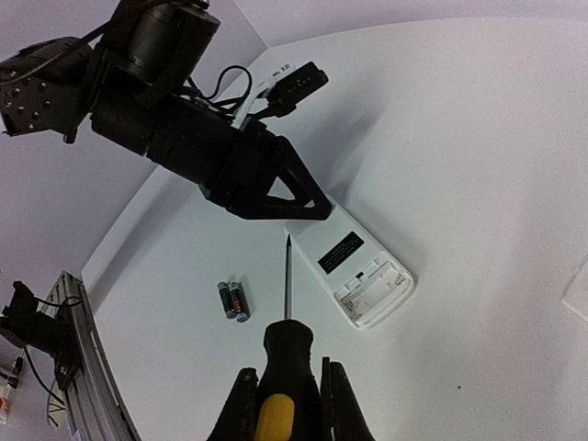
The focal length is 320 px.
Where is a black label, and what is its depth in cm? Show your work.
Pixel: (352, 243)
Edges: (322, 268), (359, 236)
Size in pixels = sqrt((359 - 322)^2 + (268 - 236)^2) = 49 px
Real size: about 3.8 cm
Distance = focal length * real size / size in pixels = 320 * 3.8 / 49 = 24.8 cm
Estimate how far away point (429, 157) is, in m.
0.269
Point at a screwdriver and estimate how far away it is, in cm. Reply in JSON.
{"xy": [288, 399], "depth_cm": 7.2}
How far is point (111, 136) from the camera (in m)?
0.203
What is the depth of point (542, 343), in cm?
13.8
